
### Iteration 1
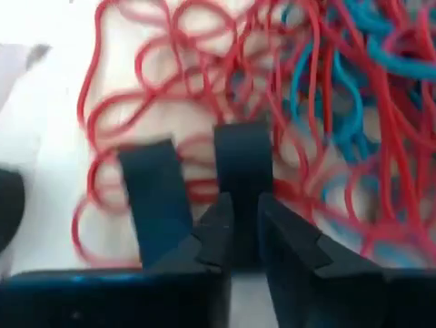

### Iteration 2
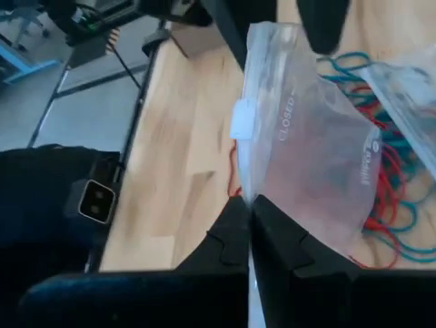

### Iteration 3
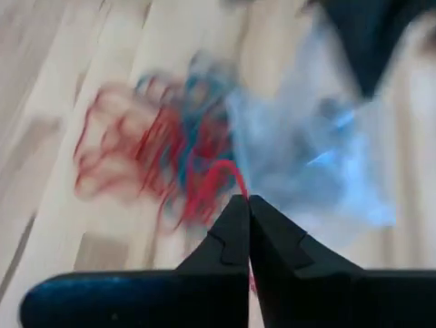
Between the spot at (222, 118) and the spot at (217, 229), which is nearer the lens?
the spot at (217, 229)

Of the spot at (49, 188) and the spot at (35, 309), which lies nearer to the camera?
the spot at (35, 309)

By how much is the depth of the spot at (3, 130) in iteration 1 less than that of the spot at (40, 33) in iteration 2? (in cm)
290.4 cm

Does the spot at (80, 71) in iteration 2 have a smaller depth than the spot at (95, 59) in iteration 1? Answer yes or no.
no

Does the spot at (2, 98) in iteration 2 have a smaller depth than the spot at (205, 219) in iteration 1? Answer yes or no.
no

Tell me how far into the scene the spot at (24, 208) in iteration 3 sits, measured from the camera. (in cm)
26.9 cm

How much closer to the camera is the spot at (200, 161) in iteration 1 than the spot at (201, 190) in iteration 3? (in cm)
19.3 cm

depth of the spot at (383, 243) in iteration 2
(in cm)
22.4 cm

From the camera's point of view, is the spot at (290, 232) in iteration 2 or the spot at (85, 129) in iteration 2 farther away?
the spot at (85, 129) in iteration 2

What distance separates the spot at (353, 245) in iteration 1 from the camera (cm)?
11.0 cm

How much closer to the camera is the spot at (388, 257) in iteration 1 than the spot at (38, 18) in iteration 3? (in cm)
21.9 cm

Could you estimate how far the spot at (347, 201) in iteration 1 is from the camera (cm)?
10.9 cm

